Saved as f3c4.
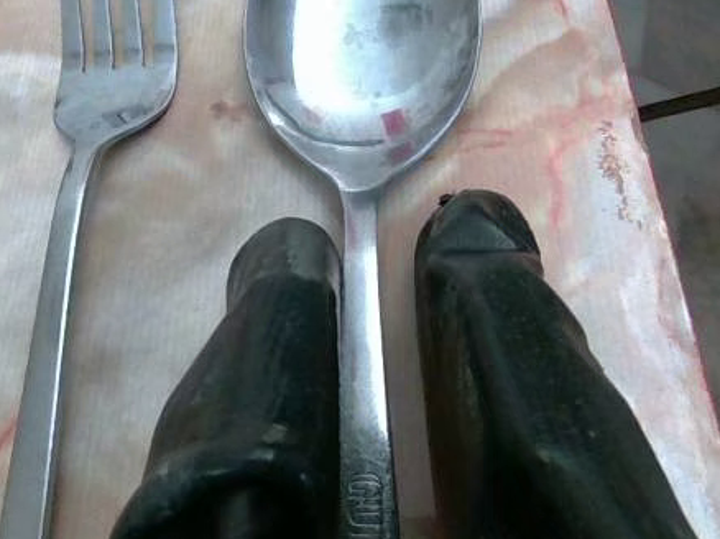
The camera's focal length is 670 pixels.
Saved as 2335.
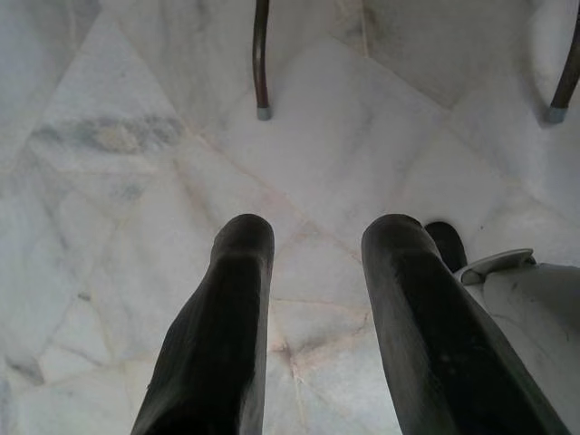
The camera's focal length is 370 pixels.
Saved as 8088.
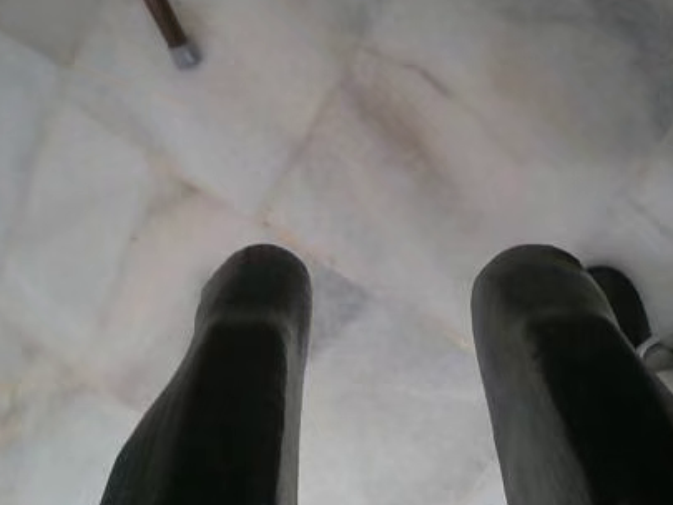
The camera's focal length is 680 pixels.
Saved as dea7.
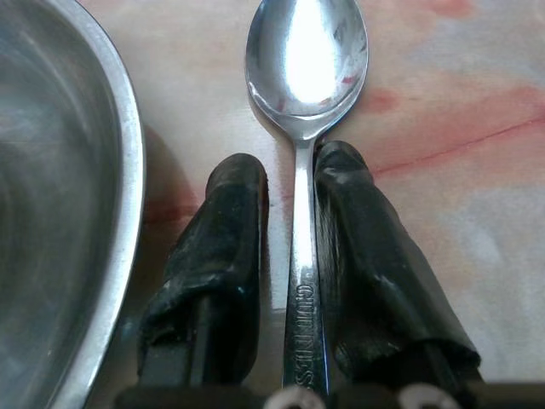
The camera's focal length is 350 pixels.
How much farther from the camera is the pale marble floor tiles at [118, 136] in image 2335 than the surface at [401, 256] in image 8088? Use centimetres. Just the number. 10.4
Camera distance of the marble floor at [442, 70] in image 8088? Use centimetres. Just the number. 59.3
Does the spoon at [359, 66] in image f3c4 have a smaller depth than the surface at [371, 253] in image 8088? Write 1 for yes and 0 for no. 1
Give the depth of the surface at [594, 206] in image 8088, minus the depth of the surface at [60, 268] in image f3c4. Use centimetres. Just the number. 46.7
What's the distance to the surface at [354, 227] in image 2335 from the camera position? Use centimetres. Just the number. 60.8
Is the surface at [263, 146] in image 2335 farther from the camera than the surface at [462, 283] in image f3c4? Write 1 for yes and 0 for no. 1
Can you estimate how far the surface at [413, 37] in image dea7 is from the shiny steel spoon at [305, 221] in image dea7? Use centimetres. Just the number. 8.2
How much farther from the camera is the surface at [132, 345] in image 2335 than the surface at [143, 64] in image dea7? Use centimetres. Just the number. 60.0
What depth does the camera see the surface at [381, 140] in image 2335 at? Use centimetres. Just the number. 59.6
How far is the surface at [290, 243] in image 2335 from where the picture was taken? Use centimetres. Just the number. 63.6
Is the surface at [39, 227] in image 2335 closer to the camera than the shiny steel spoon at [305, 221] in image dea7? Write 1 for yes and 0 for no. 0
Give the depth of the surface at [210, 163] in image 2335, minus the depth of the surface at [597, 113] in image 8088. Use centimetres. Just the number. 10.2
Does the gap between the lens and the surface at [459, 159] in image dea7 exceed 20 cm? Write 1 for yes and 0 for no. 0
